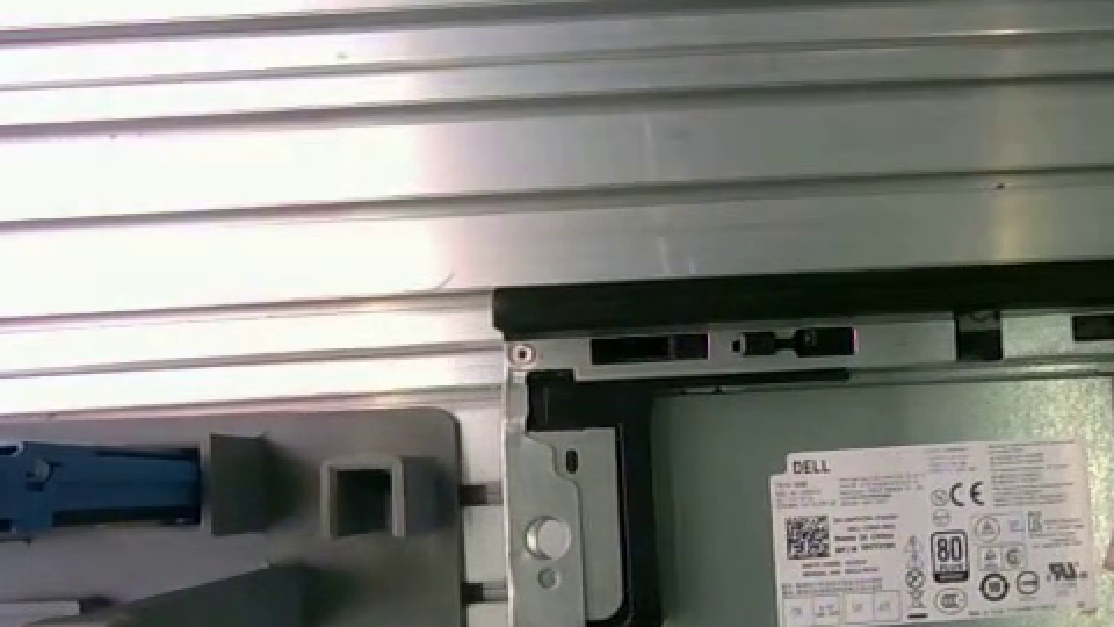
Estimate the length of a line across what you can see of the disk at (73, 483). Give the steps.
Physical size ~ 2.4 cm
Endpoints: (71, 443), (76, 525)
Apparent size = sqrt((76 - 71)**2 + (525 - 443)**2) = 82 px
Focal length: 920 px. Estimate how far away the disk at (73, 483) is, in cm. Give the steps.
Depth = focal length * physical size / apparent size = 920 * 2.4 / 82 = 26.9 cm
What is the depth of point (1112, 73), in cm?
38.5
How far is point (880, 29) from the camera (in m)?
0.384
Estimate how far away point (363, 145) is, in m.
0.378
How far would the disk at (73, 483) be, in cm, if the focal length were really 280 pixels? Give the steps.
Depth = focal length * physical size / apparent size = 280 * 2.4 / 82 = 8.2 cm
